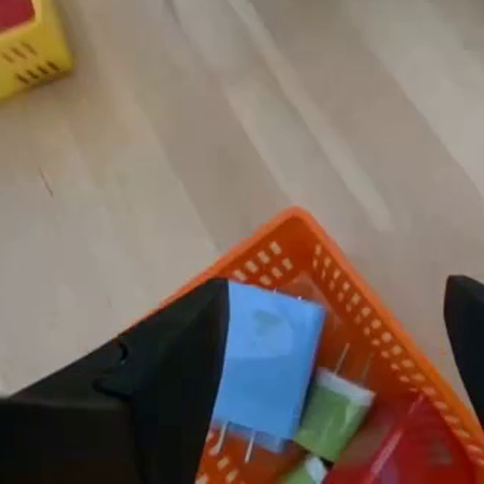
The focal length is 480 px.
(1) Quick one: fingertip distance to the blue block seen at column 275, row 327, in cm? Number only.
Solution: 9.2
